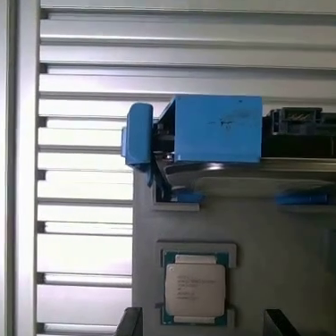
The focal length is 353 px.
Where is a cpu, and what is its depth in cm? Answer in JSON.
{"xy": [195, 287], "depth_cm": 24.7}
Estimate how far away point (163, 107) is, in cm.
26.4
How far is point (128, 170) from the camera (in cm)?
26.6
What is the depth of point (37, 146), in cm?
26.9
